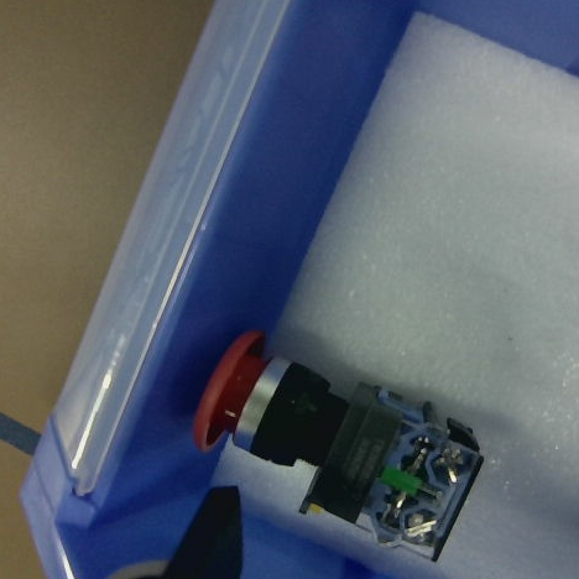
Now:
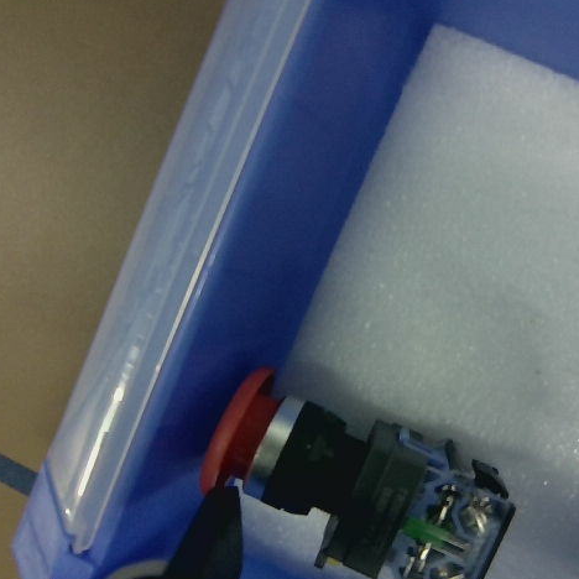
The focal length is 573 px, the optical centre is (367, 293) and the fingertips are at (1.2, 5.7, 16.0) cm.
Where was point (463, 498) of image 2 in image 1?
[435, 449]
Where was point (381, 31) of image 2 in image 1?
[363, 18]
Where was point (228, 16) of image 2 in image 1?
[220, 4]
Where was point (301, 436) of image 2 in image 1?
[286, 392]
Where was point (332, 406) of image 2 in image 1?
[317, 368]
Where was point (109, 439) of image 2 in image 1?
[109, 395]
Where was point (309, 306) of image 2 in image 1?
[297, 275]
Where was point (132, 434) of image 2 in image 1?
[130, 389]
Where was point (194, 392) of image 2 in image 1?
[187, 352]
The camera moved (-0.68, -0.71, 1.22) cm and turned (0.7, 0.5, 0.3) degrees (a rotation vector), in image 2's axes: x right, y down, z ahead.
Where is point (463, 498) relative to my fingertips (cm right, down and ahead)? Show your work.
Same point in image 1: (435, 449)
Lens distortion: small
Without the rotation = (435, 449) rotated by (-0.7, -0.5, -0.3) degrees = (431, 456)
Disparity in y = 456 - 498 = -42 px
Pixels from centre = 456 - 293 = 163 px
Depth = (focal length * move down - pixels from centre * move ahead) / disparity = (573 * (-0.71) - 163 * 1.22) / (-42) = (-406.83 - 198.86) / (-42) = -605.69 / (-42) = 14.4 cm
Right of the camera = (x - centre x) * depth / focal length = (463 - 367) * 14.4 / 573 = 2.4 cm
Down from the camera = (y - centre y) * depth / focal length = (498 - 293) * 14.4 / 573 = 5.2 cm
Offset = (right, down, depth) - fingertips = (2.4, 5.2, 14.4) - (1.2, 5.7, 16.0) = (1.2, -0.5, -1.6) cm
Is that point where the fingertips would close? yes
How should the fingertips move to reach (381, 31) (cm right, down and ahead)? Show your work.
Same point in image 1: (363, 18)
Lens distortion: small
Without the rotation = (363, 18) rotated by (-0.7, -0.5, -0.3) degrees = (357, 27)
Disparity in x = 357 - 381 = -24 px
Pixels from centre = 357 - 367 = -10 px
Depth = (focal length * move right - pixels from centre * move ahead) / disparity = (573 * (-0.68) - (-10) * 1.22) / (-24) = (-389.64 - (-12.2)) / (-24) = -377.44 / (-24) = 15.7 cm
Right of the camera = (x - centre x) * depth / focal length = (381 - 367) * 15.7 / 573 = 0.4 cm
Down from the camera = (y - centre y) * depth / focal length = (31 - 293) * 15.7 / 573 = -7.2 cm
Offset = (right, down, depth) - fingertips = (0.4, -7.2, 15.7) - (1.2, 5.7, 16.0) = (-0.8, -12.9, -0.3) cm
Is that point where the fingertips would close? no
